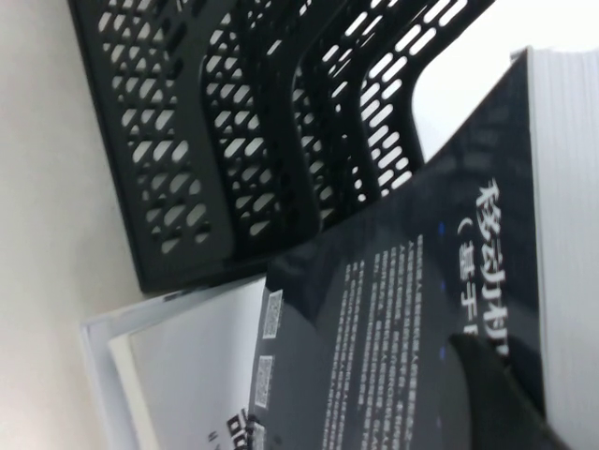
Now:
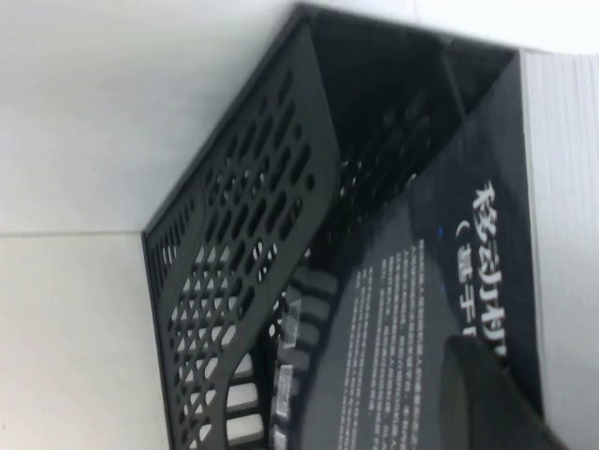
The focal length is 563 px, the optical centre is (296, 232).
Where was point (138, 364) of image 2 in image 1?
[60, 85]
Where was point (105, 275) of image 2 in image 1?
out of view
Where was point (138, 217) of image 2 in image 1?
out of view
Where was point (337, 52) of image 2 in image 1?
out of view
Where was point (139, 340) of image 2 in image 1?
[58, 61]
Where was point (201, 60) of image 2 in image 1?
out of view
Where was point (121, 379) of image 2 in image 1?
[43, 97]
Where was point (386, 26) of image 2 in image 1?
out of view
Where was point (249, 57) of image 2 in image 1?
out of view
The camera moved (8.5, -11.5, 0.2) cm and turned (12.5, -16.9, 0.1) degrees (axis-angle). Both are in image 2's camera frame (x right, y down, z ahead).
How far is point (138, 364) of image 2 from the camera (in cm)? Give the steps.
Same point in image 1: (60, 85)
Lens distortion: small
Corrected for the turn = (60, 85) rotated by (-12.5, 16.9, -0.1) degrees = (243, 218)
Parallax in y = 218 − 364 = -146 px
Pixels from centre = 218 − 232 = -14 px
Depth = (focal length × move down − pixels from centre × move ahead) / parallax = (563 × (-11.5) − (-14) × 0.2) / (-146) = (-6474.5 − (-2.8)) / (-146) = -6471.7 / (-146) = 44.3 cm
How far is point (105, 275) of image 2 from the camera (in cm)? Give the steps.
Same point in image 1: out of view, so can't triangulate
Depth ≈ 46.9 cm
